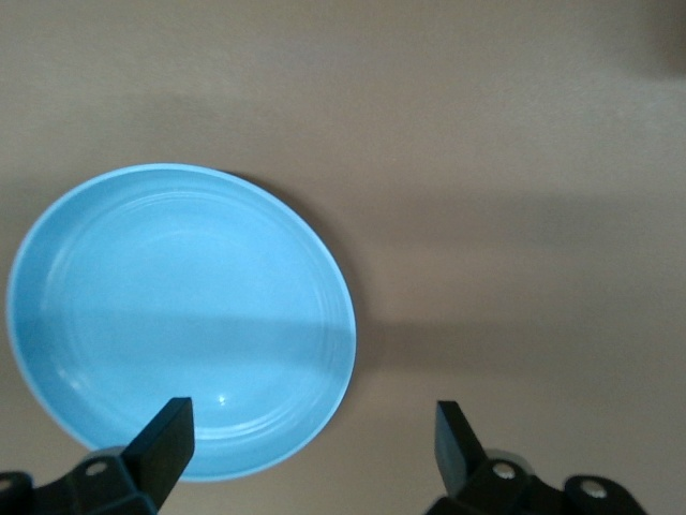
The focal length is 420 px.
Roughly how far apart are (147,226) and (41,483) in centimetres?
21.4

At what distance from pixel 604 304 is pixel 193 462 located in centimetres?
28.2

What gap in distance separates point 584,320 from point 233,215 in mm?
225

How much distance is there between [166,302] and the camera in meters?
0.251

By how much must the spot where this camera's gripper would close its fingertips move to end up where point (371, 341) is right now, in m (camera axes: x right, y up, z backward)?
(0.027, 0.007, -0.100)

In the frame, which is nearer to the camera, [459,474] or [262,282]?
[459,474]

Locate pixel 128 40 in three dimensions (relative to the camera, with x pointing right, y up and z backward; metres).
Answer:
(-0.116, 0.117, -0.220)

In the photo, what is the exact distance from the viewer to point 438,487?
293 millimetres

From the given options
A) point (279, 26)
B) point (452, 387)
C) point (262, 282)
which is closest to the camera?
point (279, 26)

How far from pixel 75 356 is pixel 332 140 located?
20.7 centimetres

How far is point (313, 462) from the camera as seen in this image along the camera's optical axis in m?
0.288

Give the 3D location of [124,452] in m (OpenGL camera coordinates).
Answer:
(-0.062, -0.054, -0.115)

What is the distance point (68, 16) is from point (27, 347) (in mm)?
186

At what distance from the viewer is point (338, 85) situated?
0.738 feet

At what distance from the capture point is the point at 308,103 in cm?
22.8

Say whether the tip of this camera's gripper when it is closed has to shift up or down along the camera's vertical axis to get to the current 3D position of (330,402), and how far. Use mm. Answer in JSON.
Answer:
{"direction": "down", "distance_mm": 29}

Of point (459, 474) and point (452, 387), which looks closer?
point (459, 474)

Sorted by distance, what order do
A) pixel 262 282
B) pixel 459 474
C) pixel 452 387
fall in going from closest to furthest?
pixel 459 474, pixel 262 282, pixel 452 387

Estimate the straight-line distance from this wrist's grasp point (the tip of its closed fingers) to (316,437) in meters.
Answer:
0.135

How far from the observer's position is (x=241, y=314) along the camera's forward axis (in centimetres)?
25.3

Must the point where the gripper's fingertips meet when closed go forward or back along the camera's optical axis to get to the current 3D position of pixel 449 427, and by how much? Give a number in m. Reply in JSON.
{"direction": "back", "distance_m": 0.037}

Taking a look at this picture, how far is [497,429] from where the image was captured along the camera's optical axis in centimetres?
28.1

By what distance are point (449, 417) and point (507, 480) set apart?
0.107 ft

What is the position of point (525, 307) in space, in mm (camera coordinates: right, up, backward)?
(112, -30, -258)

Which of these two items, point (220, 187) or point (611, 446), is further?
point (611, 446)

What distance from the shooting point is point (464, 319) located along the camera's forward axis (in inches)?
10.24

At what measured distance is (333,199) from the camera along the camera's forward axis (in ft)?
0.791
